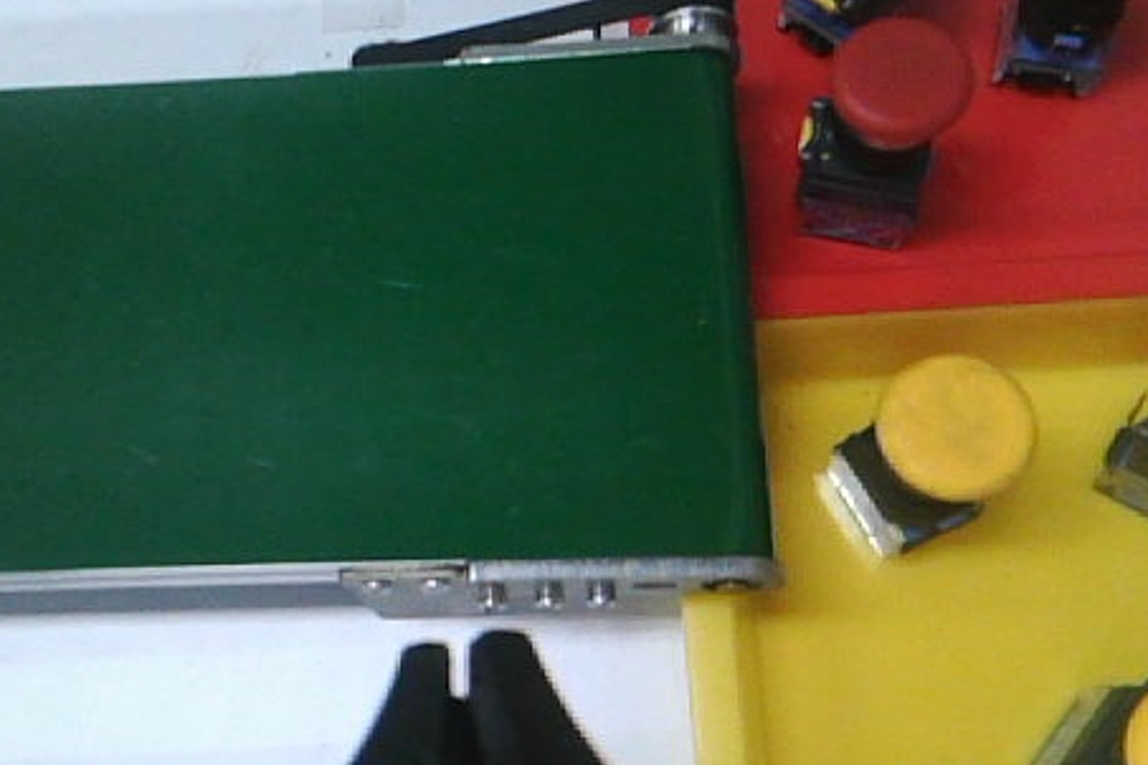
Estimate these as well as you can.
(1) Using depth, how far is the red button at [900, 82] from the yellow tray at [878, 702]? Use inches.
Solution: Roughly 6.9 inches in a straight line.
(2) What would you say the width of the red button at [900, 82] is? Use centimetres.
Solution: Around 3.6 centimetres across.
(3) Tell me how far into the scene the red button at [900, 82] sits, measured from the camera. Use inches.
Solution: Roughly 13.2 inches from the viewpoint.
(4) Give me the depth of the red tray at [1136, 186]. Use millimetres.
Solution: I'd say 399 millimetres.
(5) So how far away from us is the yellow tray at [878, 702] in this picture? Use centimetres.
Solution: 35.9 centimetres.
